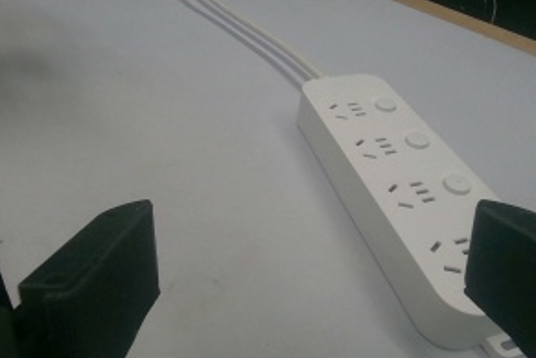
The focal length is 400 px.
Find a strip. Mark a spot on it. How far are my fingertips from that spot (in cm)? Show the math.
Where the fingertips would meet: at (298, 218), depth: about 11.2 cm
Strip: at (402, 196), depth: about 21.1 cm
Ahead = object depth - fingertip depth = 21.1 - 11.2 = 9.9 cm
Right of the fingertips: about 6.3 cm
Down from the fingertips: about -0.6 cm
Straight-line distance = sqrt(ahead^2 + right^2 + down^2) = sqrt(9.9^2 + 6.3^2 + (-0.6)^2) = 11.7 cm
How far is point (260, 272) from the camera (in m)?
0.21
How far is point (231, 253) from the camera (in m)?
0.22
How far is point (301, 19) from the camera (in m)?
0.46
